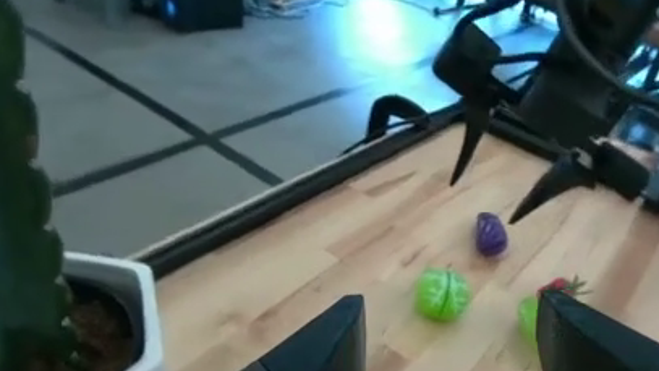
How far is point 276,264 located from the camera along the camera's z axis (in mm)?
540

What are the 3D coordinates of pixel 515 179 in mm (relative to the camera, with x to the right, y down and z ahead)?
(273, -10, 743)

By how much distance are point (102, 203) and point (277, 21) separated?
95.12 inches

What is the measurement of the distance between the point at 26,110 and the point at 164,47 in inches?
132.05

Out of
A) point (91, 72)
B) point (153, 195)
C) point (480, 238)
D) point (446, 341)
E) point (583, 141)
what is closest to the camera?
point (583, 141)

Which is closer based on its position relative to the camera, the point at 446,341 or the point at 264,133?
the point at 446,341

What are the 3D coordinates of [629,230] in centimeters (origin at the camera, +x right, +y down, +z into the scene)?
(40.8, 6.1, 66.3)

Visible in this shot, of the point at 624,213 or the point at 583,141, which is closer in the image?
the point at 583,141

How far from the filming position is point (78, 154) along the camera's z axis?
2.27 metres

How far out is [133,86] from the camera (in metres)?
2.85

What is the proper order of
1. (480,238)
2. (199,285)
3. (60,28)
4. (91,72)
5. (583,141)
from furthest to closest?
(60,28) → (91,72) → (480,238) → (199,285) → (583,141)

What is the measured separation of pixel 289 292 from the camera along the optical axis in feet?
1.67

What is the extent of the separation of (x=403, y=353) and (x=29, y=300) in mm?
306

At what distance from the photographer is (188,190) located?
212.7cm

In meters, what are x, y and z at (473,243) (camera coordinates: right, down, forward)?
(0.172, 0.069, 0.603)

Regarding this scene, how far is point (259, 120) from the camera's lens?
2.69 metres

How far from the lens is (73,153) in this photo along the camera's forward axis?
226.7 cm

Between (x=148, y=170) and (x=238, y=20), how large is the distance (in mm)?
1900

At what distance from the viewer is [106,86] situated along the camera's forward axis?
2.81 metres

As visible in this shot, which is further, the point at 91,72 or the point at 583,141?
the point at 91,72

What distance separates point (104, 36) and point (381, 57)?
1.71m

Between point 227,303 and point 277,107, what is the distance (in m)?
2.40

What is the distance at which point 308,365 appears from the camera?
2.82 inches
